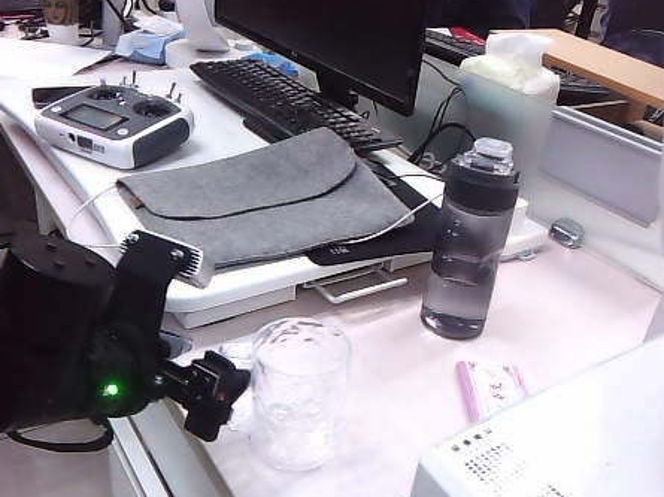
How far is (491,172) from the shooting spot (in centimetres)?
63.0

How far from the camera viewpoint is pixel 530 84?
102.4 centimetres

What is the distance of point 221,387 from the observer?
1.514 feet

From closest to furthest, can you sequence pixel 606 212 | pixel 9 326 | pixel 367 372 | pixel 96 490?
pixel 9 326
pixel 367 372
pixel 606 212
pixel 96 490

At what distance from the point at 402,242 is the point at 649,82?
2.193 feet

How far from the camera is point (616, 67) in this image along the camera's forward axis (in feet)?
4.042

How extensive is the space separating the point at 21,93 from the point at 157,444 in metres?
0.666

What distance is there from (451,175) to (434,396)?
0.696ft

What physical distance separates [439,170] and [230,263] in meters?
0.440

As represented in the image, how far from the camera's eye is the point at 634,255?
87.5 cm

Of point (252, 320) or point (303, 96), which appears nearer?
point (252, 320)

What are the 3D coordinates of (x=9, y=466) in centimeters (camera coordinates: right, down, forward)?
(-71.7, 48.5, 149.1)

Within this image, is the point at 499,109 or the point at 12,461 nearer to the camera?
the point at 499,109

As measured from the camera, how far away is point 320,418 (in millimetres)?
523

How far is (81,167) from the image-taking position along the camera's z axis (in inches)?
34.10

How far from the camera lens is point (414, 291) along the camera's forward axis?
79.5 cm

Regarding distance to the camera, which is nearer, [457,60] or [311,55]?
[311,55]

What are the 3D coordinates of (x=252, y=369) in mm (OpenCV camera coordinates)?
(-61, 94, 520)

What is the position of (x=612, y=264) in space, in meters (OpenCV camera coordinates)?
(0.372, 0.022, 0.903)

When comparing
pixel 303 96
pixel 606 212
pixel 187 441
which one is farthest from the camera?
pixel 303 96

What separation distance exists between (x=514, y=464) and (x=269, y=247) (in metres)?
0.459

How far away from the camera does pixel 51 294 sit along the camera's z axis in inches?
14.52

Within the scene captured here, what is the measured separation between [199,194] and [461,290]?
32.0cm
